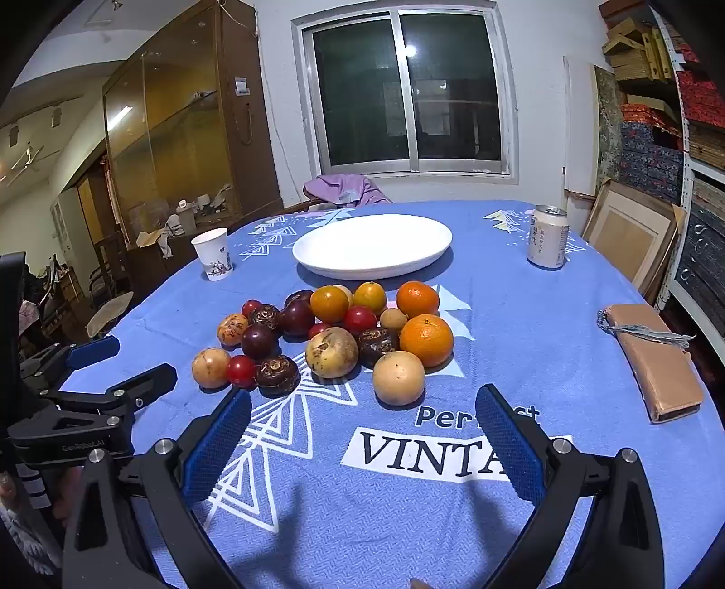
Calculate the distance from the spot at pixel (x=239, y=103) to the spot at pixel (x=438, y=287). Give it in inches. Roughly is fine. Number only.
Answer: 56
Calculate the distance from the spot at pixel (x=409, y=421) to the spot at pixel (x=248, y=465). Give it in inches. Roughly is fine. Number only.
Answer: 5
Calculate the distance from the spot at pixel (x=471, y=108) to the spot at pixel (x=587, y=439). Give it in inches. Roughly is fine. Number only.
Answer: 65
How far away from the viewer does the spot at pixel (x=587, y=439) sit in inches? Roughly is fine. Number only.
Answer: 6
